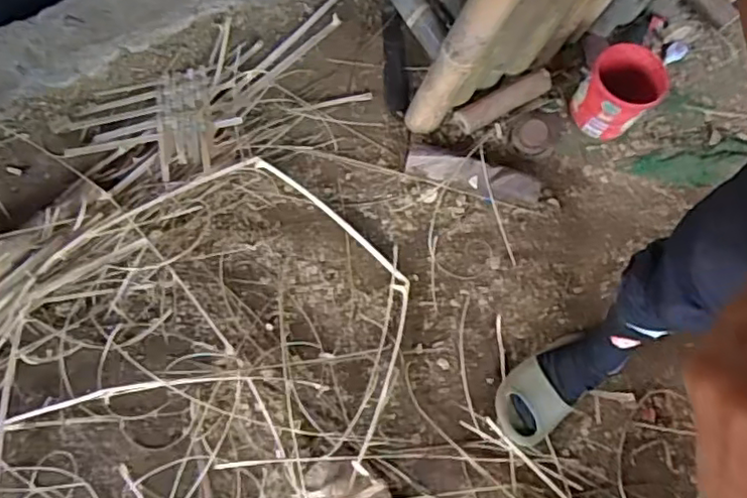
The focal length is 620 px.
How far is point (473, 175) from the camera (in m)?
1.24
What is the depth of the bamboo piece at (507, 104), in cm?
133.3
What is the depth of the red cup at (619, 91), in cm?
127.1
